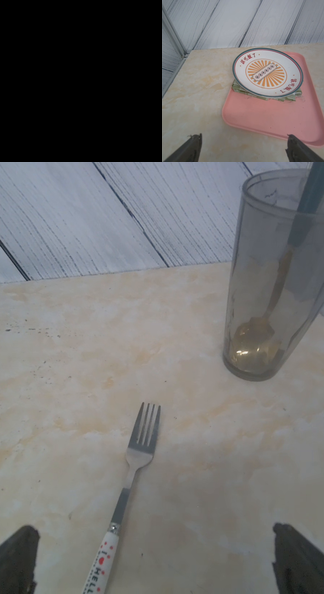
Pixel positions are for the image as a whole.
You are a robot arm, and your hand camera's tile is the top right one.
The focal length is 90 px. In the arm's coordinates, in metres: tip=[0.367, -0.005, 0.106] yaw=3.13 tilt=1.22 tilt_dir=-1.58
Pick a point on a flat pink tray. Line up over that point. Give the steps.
Flat pink tray: at (269, 119)
Going straight down, the gripper lands at: (241, 153)
Gap right in the image ≈ 0.062 m
Gap up in the image ≈ 0.059 m
Image right, in the arm's axes = (cos(yaw), sin(yaw)) = (cos(3.13), sin(3.13)) = (-1.000, 0.012)
Image up, in the arm's axes = (-sin(yaw), cos(yaw)) = (-0.012, -1.000)
Move = gap right · image right + gap up · image up = 0.062 · (-1.000, 0.012) + 0.059 · (-0.012, -1.000) = (-0.063, -0.058) m
Goal = tip + move = (0.367, -0.005) + (-0.063, -0.058) = (0.304, -0.063) m
Distance to move = √((-0.063)² + (-0.058)²) = 0.086 m
Lined up to begin with (within 0.02 m)? 0.086 ≥ 0.02, so no
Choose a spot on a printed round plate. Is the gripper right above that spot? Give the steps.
Printed round plate: at (267, 73)
Going straight down, the gripper lands at: (241, 153)
Gap right in the image ≈ 0.081 m
Gap up in the image ≈ 0.182 m
Image right, in the arm's axes = (cos(yaw), sin(yaw)) = (cos(3.13), sin(3.13)) = (-1.000, 0.012)
Image up, in the arm's axes = (-sin(yaw), cos(yaw)) = (-0.012, -1.000)
Move = gap right · image right + gap up · image up = 0.081 · (-1.000, 0.012) + 0.182 · (-0.012, -1.000) = (-0.083, -0.181) m
Goal = tip + move = (0.367, -0.005) + (-0.083, -0.181) = (0.284, -0.186) m
Distance to move = √((-0.083)² + (-0.181)²) = 0.199 m
Lined up (within 0.02 m)? 0.199 ≥ 0.02, so no
